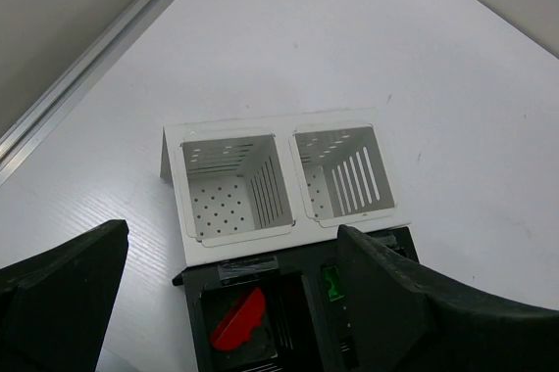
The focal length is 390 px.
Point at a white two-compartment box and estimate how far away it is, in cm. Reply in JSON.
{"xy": [275, 182], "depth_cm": 31.7}
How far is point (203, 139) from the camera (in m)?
0.292
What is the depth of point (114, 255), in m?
0.135
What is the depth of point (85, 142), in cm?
40.0
